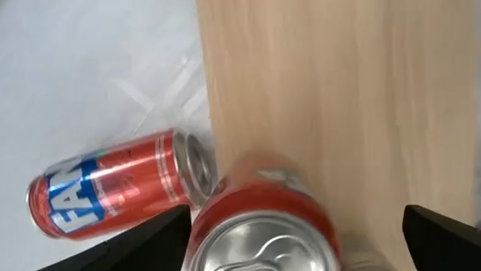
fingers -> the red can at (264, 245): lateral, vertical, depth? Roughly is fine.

1 cm left, 1 cm down and 1 cm back, relative to the hand.

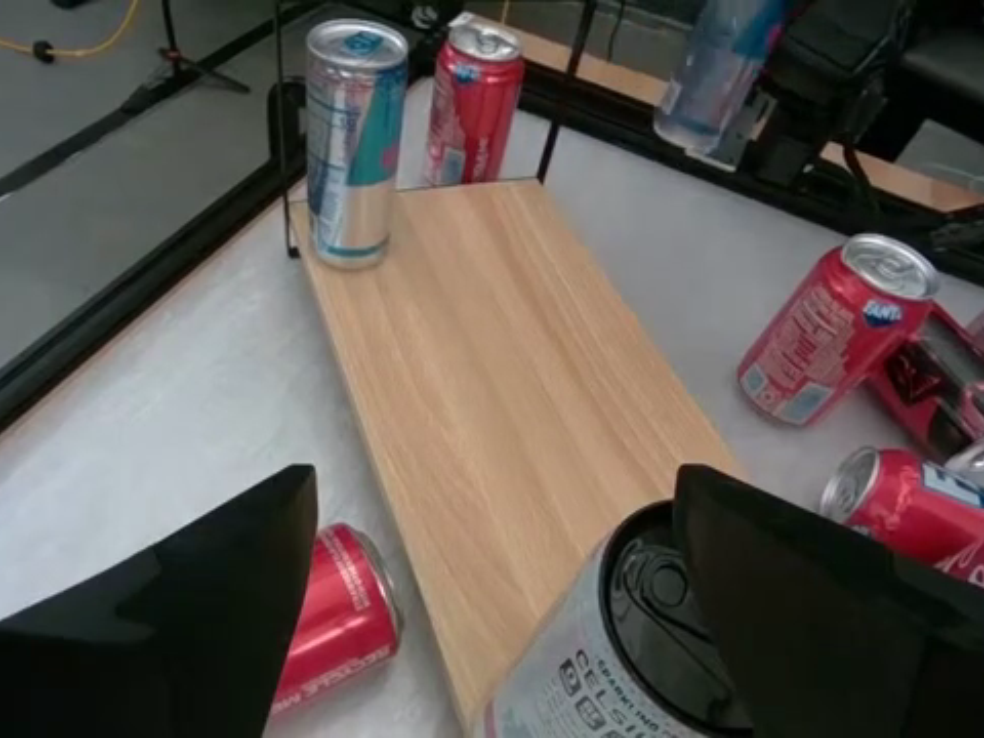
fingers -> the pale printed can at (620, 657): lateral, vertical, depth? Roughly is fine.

3 cm right, 5 cm down and 1 cm forward, relative to the hand.

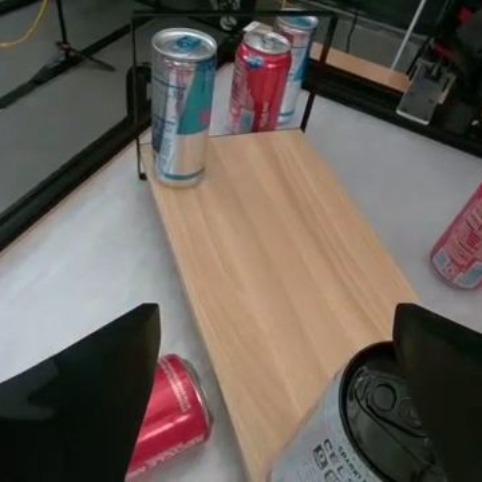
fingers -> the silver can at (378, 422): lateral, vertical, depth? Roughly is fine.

4 cm right, 5 cm down and 2 cm forward, relative to the hand.

